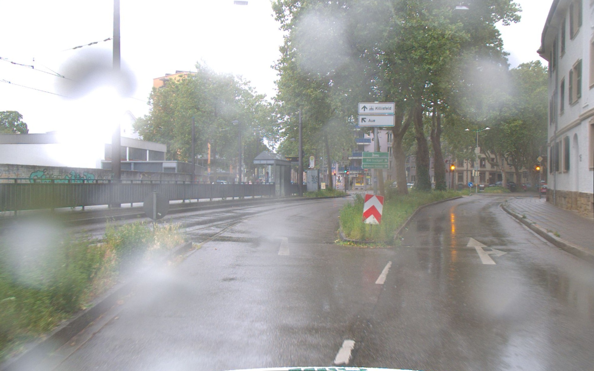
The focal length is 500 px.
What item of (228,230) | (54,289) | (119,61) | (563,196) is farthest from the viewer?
(563,196)

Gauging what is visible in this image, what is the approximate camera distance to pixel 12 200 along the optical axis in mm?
13655

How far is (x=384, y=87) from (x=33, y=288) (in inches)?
768

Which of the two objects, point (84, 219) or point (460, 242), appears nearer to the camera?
point (460, 242)

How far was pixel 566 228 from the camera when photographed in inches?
591

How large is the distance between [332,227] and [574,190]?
1520cm

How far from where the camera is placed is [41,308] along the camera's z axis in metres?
4.34

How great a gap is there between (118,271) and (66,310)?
2.15m

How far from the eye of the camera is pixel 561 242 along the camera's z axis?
41.5ft

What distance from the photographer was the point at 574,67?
75.8 ft

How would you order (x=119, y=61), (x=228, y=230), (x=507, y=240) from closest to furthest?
(x=507, y=240) → (x=228, y=230) → (x=119, y=61)

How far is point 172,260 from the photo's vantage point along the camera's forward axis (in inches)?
361

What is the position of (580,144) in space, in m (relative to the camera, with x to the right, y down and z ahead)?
(12.13, -1.56, 21.74)

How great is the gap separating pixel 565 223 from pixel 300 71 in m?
12.1

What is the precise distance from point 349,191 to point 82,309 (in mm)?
9178

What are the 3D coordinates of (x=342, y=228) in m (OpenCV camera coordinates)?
(1.11, 1.20, 13.54)

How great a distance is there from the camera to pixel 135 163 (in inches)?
1621

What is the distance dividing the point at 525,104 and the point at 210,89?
4549 centimetres

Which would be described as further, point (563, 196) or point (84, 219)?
point (563, 196)

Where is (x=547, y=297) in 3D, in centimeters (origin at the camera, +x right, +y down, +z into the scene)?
(339, 151, 689)

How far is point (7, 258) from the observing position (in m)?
6.06

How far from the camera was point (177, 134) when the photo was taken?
64546mm

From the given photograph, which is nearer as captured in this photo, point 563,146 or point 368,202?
point 368,202
